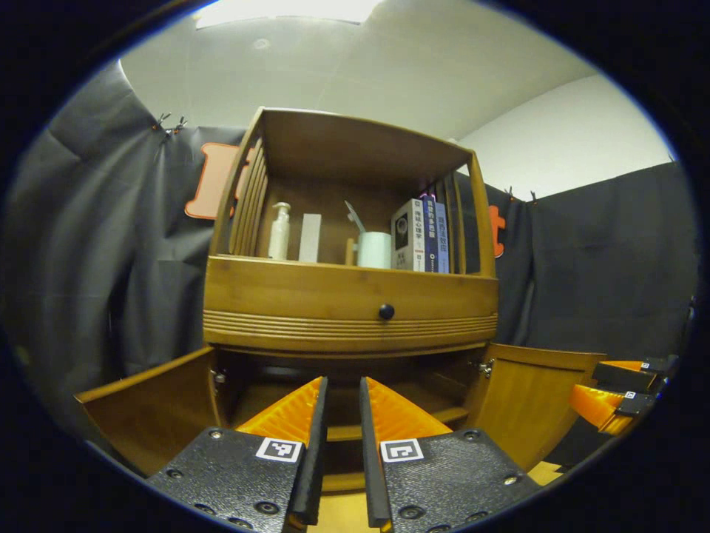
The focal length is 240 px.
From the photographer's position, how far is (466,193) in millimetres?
824

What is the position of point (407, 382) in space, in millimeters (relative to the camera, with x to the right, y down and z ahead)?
(158, 391, 618)

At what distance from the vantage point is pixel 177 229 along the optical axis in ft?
1.971

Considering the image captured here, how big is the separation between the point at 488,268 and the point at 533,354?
0.226 m

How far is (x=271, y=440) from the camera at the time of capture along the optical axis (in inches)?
2.38

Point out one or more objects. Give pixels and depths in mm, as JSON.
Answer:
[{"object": "shoe cabinet", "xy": [348, 311], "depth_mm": 337}]

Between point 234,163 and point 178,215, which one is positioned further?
point 178,215

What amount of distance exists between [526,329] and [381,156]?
1.070 m

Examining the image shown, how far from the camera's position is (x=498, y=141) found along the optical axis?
1.370 metres

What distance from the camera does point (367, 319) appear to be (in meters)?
0.342

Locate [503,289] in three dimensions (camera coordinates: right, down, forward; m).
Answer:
(0.660, 0.115, 0.902)

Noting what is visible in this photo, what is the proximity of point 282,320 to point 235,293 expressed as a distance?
0.080 metres

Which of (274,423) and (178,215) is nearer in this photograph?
(274,423)

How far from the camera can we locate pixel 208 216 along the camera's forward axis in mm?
653

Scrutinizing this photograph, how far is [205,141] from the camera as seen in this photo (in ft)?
2.186

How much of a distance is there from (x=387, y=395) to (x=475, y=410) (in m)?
0.446

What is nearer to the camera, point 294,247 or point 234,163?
point 234,163

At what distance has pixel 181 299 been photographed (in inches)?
22.40
